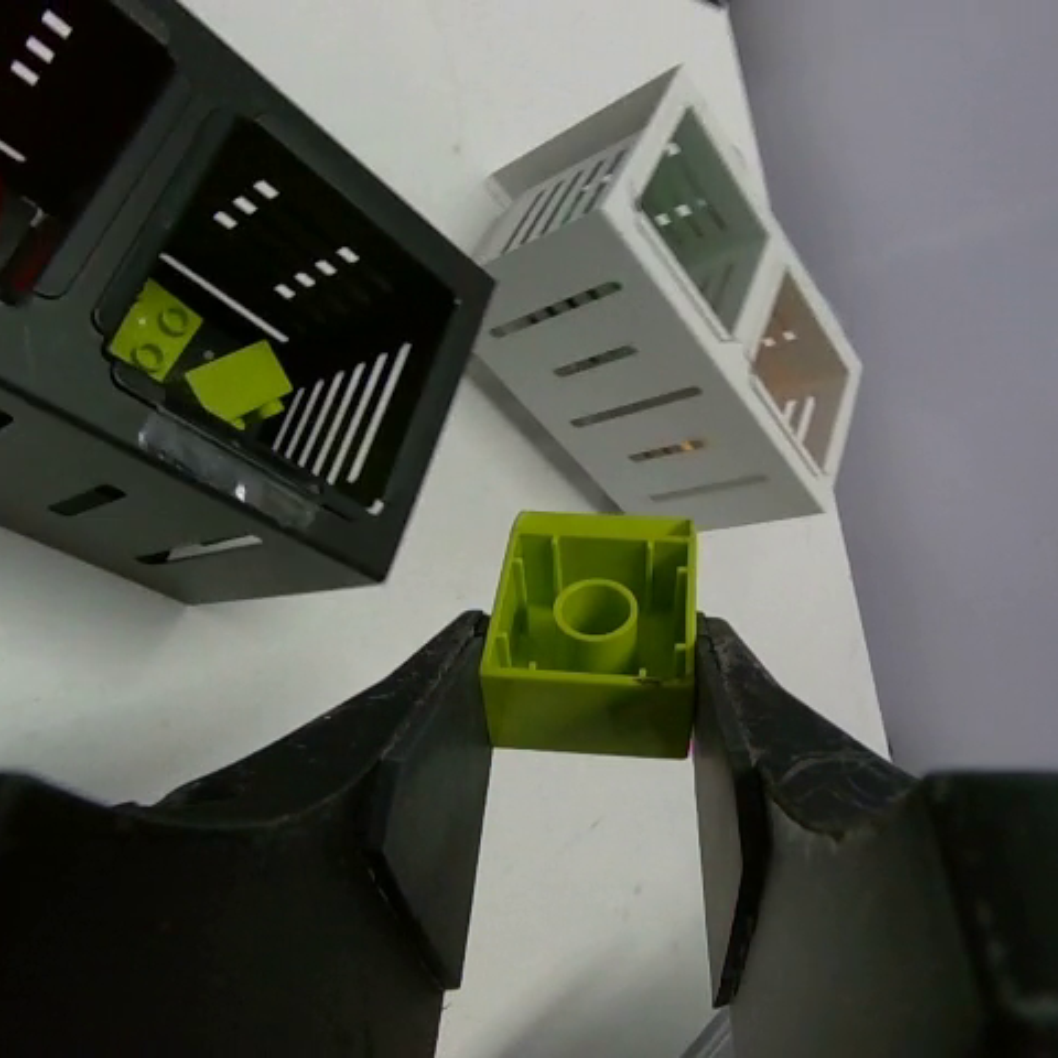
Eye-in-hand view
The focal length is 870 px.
> In this frame rotated by 180 degrees, is the yellow-green lego at pixel (241, 384) to the right or left of the lime-green lego at pixel (589, 651)?
right
> For an observer way out past the yellow-green lego at pixel (241, 384) and the lime-green lego at pixel (589, 651), facing the camera, which would be the foreground object, the yellow-green lego at pixel (241, 384) or the lime-green lego at pixel (589, 651)?
the yellow-green lego
> For which would a laser rangefinder at the camera measure a shorter light flight time: the yellow-green lego at pixel (241, 384) or the lime-green lego at pixel (589, 651)?
the lime-green lego
> If this image were projected onto a thin screen and watched from in front of the screen, would the lime-green lego at pixel (589, 651) appear to the right or left of the yellow-green lego at pixel (241, 384)?
right
